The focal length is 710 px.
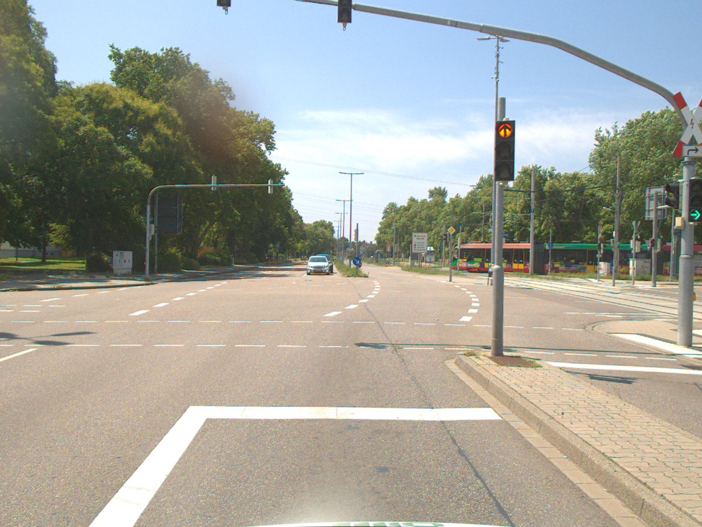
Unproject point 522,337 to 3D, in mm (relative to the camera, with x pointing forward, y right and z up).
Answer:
(14061, 3400, -1405)

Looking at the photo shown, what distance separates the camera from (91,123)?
42.3 m

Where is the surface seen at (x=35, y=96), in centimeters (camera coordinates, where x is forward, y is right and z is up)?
(4105, -1833, 920)

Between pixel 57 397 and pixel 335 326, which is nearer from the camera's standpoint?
pixel 57 397

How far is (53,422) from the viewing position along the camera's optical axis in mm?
6446

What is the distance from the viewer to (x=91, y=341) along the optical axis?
12.4 metres

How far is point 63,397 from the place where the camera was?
761 cm

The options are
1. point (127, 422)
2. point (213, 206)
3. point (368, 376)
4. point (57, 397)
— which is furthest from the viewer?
point (213, 206)

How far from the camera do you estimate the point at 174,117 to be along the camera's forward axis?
153ft

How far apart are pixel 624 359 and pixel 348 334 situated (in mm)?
4945

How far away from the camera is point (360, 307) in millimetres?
20708

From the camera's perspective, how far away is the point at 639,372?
395 inches

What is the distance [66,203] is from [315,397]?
39.4 metres

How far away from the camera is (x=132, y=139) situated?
175ft

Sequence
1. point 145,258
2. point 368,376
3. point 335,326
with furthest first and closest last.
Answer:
point 145,258, point 335,326, point 368,376

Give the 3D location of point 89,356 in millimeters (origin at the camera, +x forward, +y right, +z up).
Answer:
(10512, -3873, -1317)

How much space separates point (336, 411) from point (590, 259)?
7081 centimetres

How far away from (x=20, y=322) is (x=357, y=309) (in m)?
8.57

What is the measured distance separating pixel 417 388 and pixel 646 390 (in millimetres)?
2790

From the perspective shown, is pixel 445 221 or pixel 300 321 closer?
pixel 300 321

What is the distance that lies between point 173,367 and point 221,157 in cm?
4481

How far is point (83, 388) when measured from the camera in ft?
26.3

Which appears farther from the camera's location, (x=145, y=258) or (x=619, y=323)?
(x=145, y=258)
